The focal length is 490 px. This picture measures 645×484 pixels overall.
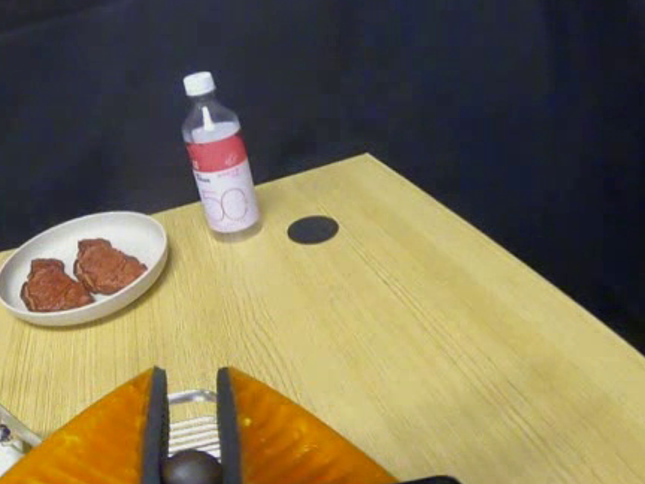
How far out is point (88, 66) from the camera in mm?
539

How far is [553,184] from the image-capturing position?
2.556 ft

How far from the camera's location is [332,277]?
1.457 ft

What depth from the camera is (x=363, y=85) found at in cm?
67.1

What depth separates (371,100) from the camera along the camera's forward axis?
68.3 centimetres

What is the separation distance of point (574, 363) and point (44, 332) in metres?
0.450

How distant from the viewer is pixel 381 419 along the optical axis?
296 mm

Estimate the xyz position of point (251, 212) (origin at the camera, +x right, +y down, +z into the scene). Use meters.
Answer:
(-0.075, -0.035, 0.515)

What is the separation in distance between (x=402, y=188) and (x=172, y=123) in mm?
321

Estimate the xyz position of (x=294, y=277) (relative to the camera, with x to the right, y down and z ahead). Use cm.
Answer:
(-2.4, 3.7, 45.0)

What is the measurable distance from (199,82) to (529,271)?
36.6 centimetres

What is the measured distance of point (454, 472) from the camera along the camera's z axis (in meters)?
0.250

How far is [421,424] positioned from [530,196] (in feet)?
2.047

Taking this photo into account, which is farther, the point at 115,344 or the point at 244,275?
the point at 244,275

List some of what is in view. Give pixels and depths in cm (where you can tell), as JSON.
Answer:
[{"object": "plastic bottle", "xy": [223, 162], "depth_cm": 47.0}, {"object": "black disc", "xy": [312, 229], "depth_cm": 51.8}, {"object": "pale ribbed plate", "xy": [196, 430]}, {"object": "wooden table", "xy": [442, 363], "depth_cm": 33.0}, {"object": "white oval plate", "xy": [84, 271], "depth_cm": 46.7}]

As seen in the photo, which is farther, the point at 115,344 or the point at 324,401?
the point at 115,344

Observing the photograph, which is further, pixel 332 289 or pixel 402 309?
pixel 332 289

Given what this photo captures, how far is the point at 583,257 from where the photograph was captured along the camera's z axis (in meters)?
0.828
